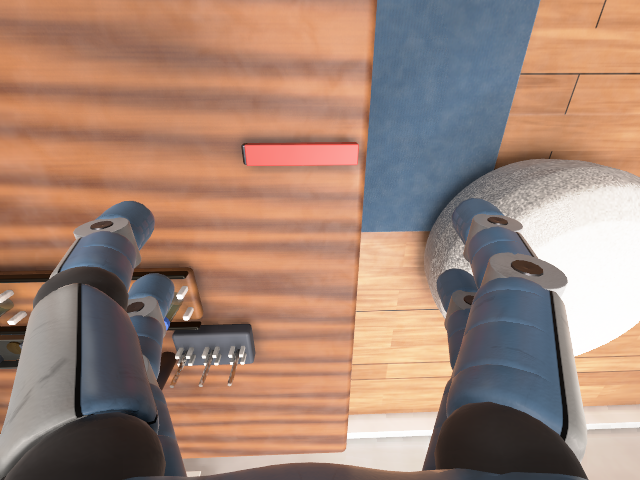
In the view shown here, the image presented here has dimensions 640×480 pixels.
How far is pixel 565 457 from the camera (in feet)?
0.119

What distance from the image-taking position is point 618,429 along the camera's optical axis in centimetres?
181.0

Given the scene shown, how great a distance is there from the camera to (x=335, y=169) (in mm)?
353

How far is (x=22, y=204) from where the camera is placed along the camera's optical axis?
1.182ft

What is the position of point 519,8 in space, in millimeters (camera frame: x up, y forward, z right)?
(719, 886, 620)

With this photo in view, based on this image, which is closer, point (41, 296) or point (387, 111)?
point (41, 296)

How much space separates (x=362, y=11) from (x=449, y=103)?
86.8cm

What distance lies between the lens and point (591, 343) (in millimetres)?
1028

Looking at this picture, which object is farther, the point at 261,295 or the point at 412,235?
the point at 412,235

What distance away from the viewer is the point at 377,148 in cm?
106.5

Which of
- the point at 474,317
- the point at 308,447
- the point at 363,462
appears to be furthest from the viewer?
the point at 363,462

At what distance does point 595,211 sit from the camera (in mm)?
809

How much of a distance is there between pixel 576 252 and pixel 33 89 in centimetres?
120.9

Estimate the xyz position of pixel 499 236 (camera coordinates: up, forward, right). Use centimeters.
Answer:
(0.1, 9.2, 5.8)

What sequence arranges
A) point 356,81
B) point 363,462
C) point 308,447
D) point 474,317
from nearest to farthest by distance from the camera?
point 474,317 → point 356,81 → point 308,447 → point 363,462

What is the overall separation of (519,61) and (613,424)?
227.8cm

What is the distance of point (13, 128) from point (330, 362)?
1.757 ft

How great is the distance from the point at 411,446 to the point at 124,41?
2.177 meters

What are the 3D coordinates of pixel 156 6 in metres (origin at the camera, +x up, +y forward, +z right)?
(0.226, 0.276, -0.158)

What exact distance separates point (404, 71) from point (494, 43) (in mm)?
295

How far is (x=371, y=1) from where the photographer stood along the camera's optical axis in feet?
0.919

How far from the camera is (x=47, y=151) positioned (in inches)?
13.09
